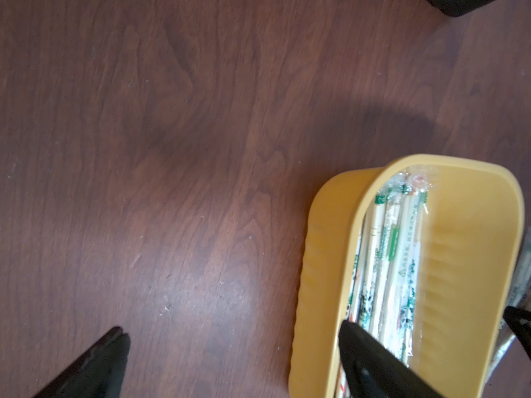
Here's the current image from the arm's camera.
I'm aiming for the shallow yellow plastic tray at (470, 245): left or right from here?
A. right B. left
A
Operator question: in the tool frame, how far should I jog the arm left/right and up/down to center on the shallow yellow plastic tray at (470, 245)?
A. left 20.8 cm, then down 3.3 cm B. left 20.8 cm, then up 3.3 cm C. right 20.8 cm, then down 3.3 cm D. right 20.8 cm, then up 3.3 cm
C
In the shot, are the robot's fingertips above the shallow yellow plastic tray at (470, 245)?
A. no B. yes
A
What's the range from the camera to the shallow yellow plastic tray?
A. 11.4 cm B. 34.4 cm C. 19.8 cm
C
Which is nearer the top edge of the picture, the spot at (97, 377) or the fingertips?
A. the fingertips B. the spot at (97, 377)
A
